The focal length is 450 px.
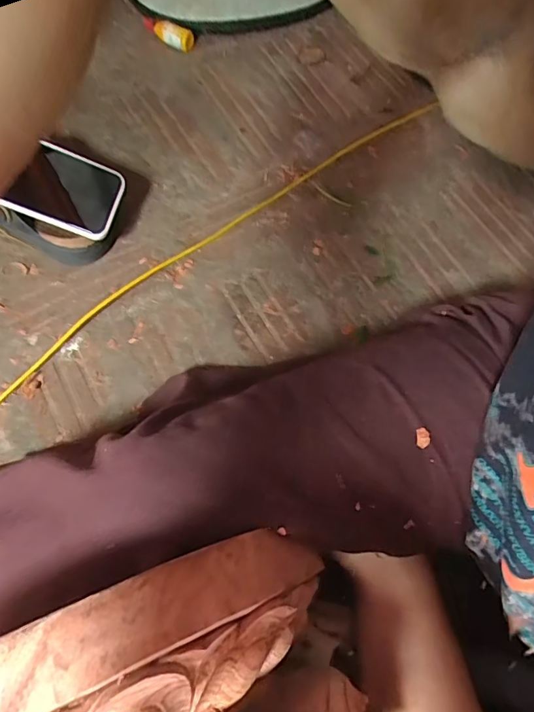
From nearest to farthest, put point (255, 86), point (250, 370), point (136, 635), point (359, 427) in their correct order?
point (136, 635) < point (359, 427) < point (250, 370) < point (255, 86)

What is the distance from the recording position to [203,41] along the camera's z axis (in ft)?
2.137

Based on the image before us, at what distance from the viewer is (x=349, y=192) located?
0.553 metres

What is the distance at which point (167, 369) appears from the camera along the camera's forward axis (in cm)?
46.8

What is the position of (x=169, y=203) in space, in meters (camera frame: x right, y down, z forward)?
(-0.116, -0.181, 0.544)

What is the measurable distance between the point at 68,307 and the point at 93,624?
39.3cm

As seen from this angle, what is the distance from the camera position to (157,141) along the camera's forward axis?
0.586m

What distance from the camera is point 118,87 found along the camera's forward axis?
62.0 centimetres

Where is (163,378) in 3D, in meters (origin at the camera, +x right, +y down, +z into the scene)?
(-0.106, 0.023, 0.465)

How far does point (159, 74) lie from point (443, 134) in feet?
1.271

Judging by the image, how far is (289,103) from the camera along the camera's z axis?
0.602 m

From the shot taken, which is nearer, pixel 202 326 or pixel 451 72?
pixel 202 326

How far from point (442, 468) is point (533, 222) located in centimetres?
41.4

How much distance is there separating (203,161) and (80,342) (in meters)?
0.271

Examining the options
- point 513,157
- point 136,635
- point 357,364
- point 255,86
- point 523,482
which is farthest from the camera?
point 255,86

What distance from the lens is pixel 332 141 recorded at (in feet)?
1.935

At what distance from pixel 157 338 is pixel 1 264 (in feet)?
0.663

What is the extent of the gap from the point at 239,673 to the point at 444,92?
625 millimetres

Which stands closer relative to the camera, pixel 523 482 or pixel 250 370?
pixel 523 482

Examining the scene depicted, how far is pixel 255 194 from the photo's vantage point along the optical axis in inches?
21.85

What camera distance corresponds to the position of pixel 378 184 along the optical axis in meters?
0.559

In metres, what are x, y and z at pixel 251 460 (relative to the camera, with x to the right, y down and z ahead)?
(-0.008, 0.054, 0.234)

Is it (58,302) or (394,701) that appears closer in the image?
(394,701)
